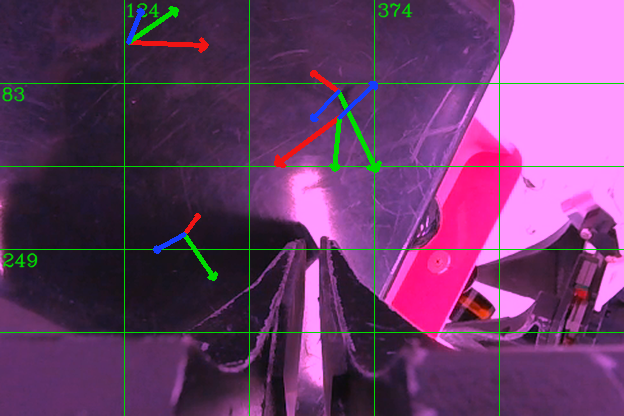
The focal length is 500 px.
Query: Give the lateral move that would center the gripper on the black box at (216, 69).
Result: left 2.6 cm
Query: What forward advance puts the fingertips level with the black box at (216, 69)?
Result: 3.8 cm
